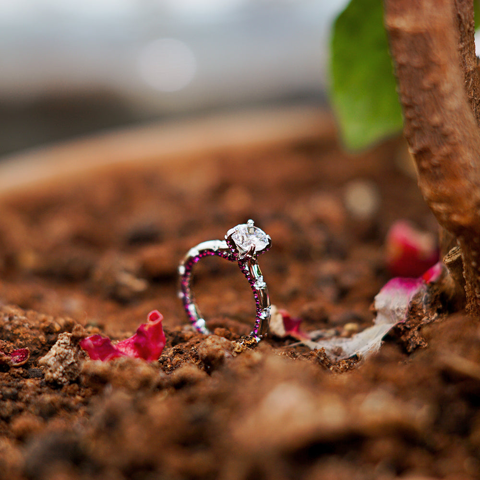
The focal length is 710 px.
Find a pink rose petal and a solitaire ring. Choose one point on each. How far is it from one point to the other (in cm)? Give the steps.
Pink rose petal: at (131, 345), depth ≈ 13.2 cm
Solitaire ring: at (246, 261), depth ≈ 13.5 cm
Difference across the image ≈ 2.6 cm
Depth difference = 13.5 - 13.2 = 0.3 cm
Distance = √(difference across the image² + depth difference²) = √(2.6² + 0.3²) = 2.6 cm
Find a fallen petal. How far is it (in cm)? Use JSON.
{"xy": [385, 317], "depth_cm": 13.7}
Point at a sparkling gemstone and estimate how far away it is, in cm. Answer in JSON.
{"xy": [248, 237], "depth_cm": 13.3}
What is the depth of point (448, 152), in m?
0.111
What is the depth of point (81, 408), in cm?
12.1
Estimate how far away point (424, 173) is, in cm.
11.4
